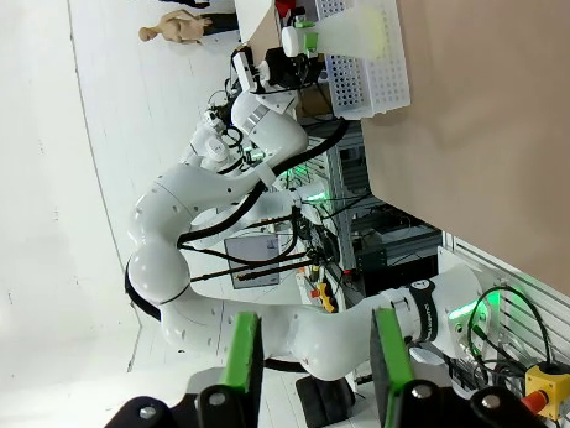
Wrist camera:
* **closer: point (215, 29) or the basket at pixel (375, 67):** the basket at pixel (375, 67)
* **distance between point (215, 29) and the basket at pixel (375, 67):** 3.96m
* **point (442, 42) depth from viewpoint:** 0.57m
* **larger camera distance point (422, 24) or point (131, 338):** point (131, 338)
